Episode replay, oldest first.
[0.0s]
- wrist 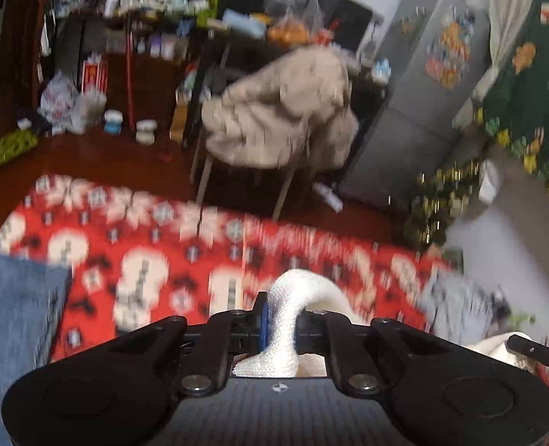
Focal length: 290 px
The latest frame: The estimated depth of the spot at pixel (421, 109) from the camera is fifty-one inches.
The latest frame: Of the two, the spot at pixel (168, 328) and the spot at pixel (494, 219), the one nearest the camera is the spot at pixel (168, 328).
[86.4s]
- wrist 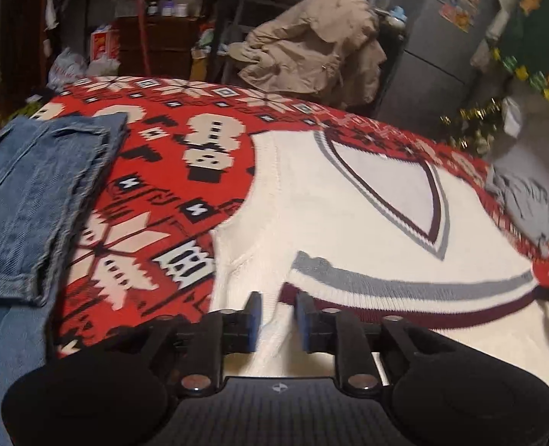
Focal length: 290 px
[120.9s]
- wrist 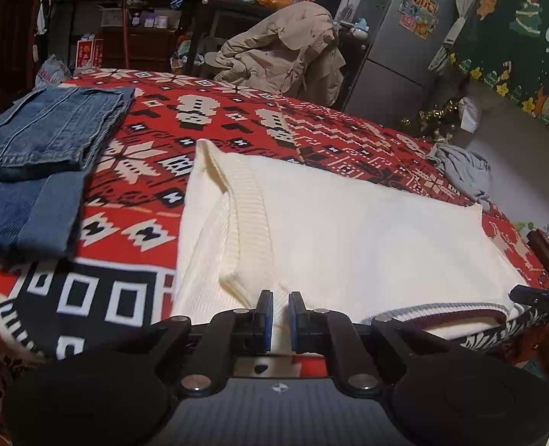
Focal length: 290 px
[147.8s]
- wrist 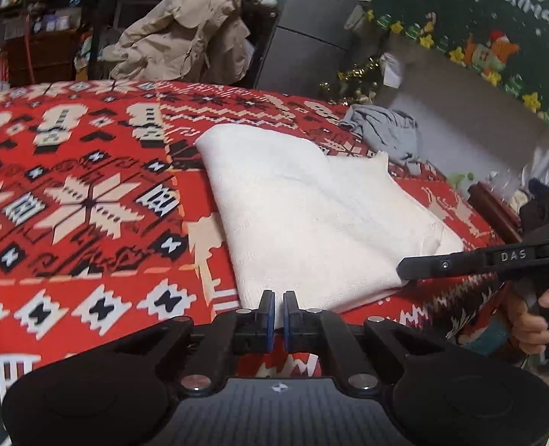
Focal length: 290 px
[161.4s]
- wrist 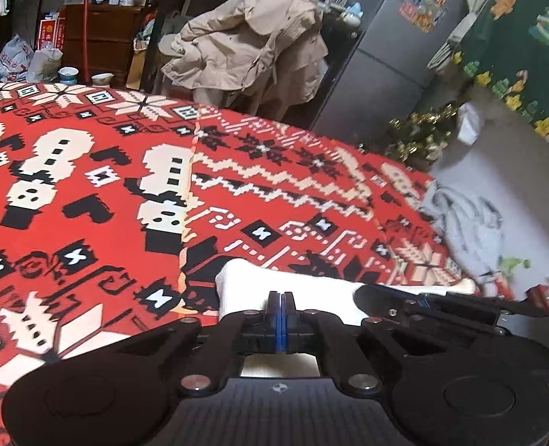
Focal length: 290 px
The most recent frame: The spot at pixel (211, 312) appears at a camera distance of seven inches.
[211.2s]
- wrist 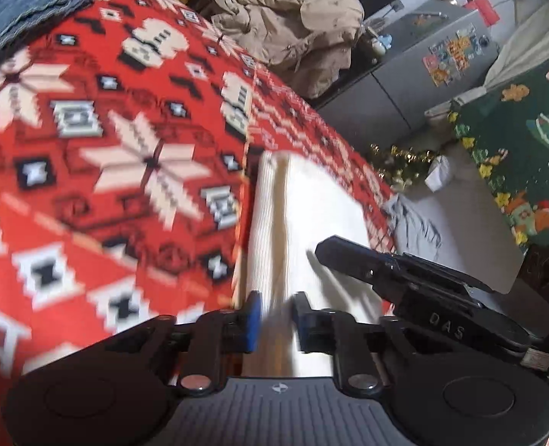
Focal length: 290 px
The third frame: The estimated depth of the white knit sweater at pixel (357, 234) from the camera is ten inches.
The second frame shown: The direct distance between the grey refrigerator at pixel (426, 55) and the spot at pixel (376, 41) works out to twenty-four inches.
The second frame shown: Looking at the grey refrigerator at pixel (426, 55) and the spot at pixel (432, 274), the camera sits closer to the spot at pixel (432, 274).
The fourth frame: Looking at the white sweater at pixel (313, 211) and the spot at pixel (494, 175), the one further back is the spot at pixel (494, 175).
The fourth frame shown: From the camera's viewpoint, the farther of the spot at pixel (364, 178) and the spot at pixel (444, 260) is the spot at pixel (364, 178).
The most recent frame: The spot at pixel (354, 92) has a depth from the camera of fifty-seven inches.
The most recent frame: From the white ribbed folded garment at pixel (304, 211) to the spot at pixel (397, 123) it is sixty-five inches.
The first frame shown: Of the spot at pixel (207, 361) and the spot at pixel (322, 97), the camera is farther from the spot at pixel (322, 97).
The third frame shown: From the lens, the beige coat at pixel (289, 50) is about thirty-seven inches away.
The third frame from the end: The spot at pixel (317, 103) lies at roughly twenty-five inches from the camera.
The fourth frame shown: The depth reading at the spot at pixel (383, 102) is fifty-six inches.
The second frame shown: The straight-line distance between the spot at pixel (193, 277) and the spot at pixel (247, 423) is six inches.
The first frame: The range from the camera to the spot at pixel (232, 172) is sixty-one inches.
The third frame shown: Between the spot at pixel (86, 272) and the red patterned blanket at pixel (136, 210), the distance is three inches.
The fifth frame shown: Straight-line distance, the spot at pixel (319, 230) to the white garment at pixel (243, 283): five inches.
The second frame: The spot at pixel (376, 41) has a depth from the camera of thirty-three inches.
